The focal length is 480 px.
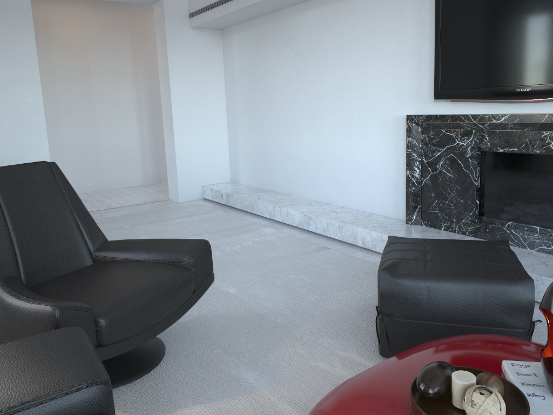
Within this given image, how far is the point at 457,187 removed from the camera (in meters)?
3.06

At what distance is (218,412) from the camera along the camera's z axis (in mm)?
1603

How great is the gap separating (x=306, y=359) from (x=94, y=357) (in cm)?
96

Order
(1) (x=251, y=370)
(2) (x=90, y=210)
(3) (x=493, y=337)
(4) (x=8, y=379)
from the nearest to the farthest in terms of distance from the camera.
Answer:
(4) (x=8, y=379)
(3) (x=493, y=337)
(1) (x=251, y=370)
(2) (x=90, y=210)

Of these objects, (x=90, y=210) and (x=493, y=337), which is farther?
(x=90, y=210)

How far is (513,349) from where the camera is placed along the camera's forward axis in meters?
1.38

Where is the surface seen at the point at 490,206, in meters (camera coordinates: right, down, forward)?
(1.31, 0.11, 2.94)

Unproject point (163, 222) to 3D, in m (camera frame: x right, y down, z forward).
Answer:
(-1.04, 0.31, 4.39)

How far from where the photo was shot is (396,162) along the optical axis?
350cm

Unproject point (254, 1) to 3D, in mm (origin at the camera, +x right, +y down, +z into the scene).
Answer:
(-191, -1594, 4083)

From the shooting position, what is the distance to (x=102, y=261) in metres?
2.18

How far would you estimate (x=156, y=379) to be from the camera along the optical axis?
183cm

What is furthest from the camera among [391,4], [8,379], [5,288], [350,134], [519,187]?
[350,134]

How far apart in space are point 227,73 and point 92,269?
3.73m

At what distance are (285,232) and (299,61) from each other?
1.56 m

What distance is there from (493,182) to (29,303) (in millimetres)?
2543

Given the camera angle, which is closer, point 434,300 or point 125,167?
point 434,300

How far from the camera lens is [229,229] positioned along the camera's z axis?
4.03 m

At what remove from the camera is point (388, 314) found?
1.87m

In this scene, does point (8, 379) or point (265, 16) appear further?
point (265, 16)

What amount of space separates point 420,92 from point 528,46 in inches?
32.6

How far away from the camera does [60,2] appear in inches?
232

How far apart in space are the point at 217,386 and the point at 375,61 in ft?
8.59
